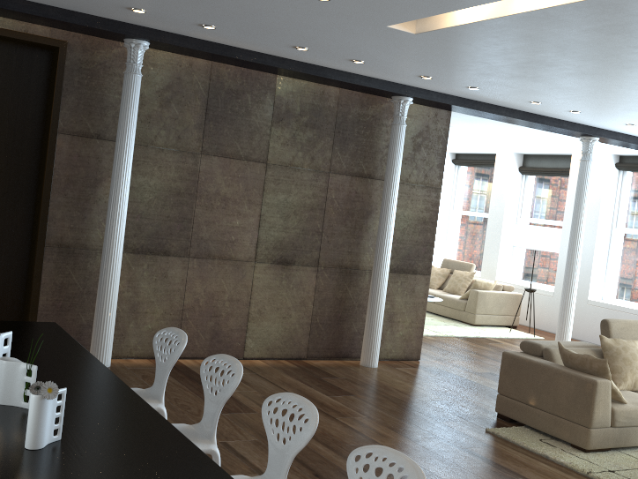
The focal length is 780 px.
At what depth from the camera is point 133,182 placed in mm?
7153

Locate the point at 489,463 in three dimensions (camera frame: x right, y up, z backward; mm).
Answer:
(1198, -1575, -5602)

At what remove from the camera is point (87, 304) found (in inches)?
278

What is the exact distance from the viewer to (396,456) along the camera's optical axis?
2781 millimetres

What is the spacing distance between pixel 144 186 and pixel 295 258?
1.81 metres

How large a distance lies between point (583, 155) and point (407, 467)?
315 inches

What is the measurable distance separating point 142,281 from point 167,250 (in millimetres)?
378

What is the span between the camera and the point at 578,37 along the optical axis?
533 centimetres

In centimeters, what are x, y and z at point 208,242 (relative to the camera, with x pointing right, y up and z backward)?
(-108, -3, -761)

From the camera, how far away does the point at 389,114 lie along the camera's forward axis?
28.1 ft

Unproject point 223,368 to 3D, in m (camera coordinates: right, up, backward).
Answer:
(-0.49, -0.65, -3.96)

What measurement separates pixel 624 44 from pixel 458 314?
7958 millimetres

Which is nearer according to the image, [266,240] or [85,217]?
[85,217]

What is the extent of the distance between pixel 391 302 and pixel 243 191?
2.25 meters

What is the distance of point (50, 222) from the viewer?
6.80 m

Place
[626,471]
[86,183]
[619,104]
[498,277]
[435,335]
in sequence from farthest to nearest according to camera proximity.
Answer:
[498,277], [435,335], [619,104], [86,183], [626,471]

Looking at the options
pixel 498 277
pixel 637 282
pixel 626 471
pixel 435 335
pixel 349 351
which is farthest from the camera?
pixel 498 277

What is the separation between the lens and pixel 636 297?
12.2 meters

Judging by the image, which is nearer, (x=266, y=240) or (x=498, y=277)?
(x=266, y=240)

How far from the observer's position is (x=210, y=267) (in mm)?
7647

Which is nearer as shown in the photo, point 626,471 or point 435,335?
point 626,471

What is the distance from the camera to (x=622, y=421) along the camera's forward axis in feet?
20.6

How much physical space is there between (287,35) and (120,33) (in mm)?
1448
